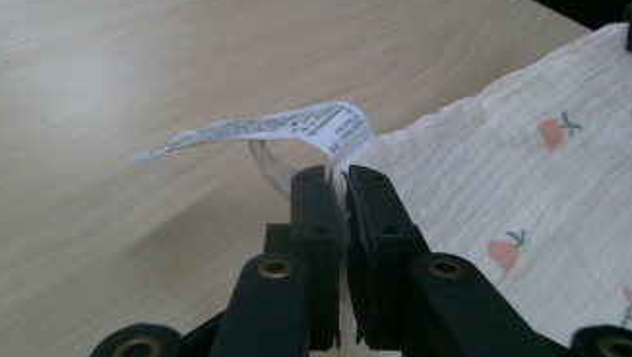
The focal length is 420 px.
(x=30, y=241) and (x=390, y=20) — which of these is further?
(x=390, y=20)

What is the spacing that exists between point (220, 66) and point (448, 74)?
183 mm

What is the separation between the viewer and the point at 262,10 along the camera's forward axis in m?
0.339

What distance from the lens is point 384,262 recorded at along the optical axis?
7.8 cm

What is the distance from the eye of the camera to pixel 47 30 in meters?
0.256

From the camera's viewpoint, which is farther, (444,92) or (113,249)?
(444,92)

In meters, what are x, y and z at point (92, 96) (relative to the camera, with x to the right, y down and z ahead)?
(-0.126, -0.046, 0.229)

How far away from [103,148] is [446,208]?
16.9 centimetres

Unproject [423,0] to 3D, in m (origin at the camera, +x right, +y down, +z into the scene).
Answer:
(0.109, -0.182, 0.433)

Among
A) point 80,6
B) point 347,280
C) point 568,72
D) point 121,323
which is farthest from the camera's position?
point 80,6

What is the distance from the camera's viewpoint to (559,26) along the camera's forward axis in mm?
477

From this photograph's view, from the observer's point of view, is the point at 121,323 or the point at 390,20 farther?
the point at 390,20

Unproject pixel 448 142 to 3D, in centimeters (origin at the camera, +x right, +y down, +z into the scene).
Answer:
(6.2, -1.7, 20.0)

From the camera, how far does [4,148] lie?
0.192 m

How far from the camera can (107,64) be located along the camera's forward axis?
249mm

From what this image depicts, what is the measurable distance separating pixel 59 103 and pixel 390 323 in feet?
0.713

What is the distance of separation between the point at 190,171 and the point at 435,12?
12.59 inches

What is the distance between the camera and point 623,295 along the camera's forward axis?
0.649ft

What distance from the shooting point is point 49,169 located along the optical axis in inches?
7.51

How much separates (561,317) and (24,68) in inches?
11.78

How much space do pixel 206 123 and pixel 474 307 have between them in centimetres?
20.1

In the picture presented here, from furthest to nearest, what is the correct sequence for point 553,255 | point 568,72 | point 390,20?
point 390,20 > point 568,72 > point 553,255

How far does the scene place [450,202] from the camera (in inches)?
7.58
